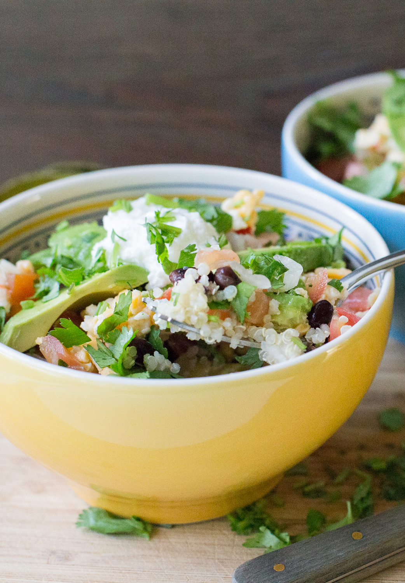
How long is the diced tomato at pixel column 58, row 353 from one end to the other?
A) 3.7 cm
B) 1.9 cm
B) 1.9 cm
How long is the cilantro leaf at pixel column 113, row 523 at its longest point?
2.8 cm
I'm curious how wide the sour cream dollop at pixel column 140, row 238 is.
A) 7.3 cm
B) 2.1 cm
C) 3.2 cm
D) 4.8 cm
D) 4.8 cm
